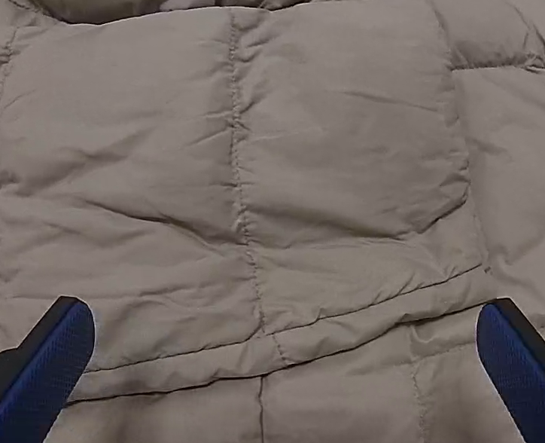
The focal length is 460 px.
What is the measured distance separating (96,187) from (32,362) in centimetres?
8.3

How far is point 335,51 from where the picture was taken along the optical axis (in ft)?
0.567

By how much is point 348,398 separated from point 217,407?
0.045 metres

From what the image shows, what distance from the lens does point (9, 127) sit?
0.157 metres

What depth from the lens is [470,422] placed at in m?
0.150

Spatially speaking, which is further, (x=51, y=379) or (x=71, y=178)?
(x=71, y=178)

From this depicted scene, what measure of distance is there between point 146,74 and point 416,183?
0.372 ft

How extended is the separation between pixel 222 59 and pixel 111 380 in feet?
0.416

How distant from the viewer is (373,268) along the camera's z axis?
174 millimetres

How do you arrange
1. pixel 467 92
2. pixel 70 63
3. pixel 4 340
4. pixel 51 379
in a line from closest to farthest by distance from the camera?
pixel 51 379 → pixel 4 340 → pixel 70 63 → pixel 467 92

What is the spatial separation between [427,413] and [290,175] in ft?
0.335

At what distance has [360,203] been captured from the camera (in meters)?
0.174

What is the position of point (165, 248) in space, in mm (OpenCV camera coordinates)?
(-37, 10, 158)

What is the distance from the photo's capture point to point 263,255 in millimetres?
168

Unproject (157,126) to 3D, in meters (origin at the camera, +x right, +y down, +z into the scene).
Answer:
(-0.042, -0.034, 0.162)

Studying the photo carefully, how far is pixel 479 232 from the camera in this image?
179mm

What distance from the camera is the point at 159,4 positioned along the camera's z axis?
0.625 feet

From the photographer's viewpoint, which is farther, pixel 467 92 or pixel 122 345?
pixel 467 92

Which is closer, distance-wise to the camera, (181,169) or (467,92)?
(181,169)

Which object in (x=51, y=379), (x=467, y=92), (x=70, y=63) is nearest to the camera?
(x=51, y=379)

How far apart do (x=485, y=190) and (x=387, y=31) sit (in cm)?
7.9

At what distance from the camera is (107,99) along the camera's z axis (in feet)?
0.536

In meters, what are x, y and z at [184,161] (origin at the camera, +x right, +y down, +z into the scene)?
(-0.031, -0.021, 0.162)
